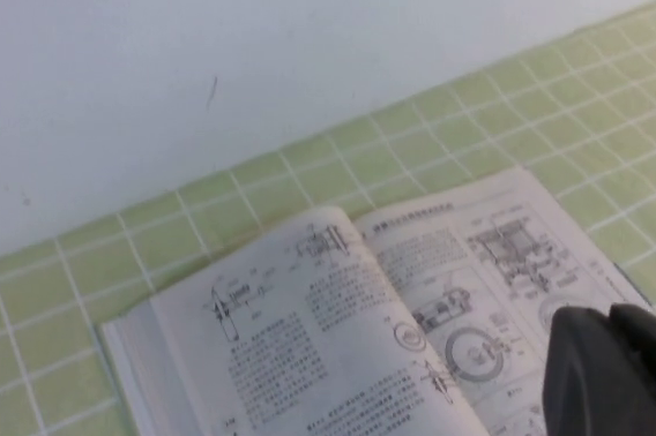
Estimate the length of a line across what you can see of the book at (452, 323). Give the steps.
Actual span ≈ 40.1 cm
Edges: (122, 390), (633, 287)
Span in the image = √((633 - 122)² + (390 - 287)²) = 521 px
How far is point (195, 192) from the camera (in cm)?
60.7
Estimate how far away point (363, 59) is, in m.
0.63
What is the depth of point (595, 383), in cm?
8.6
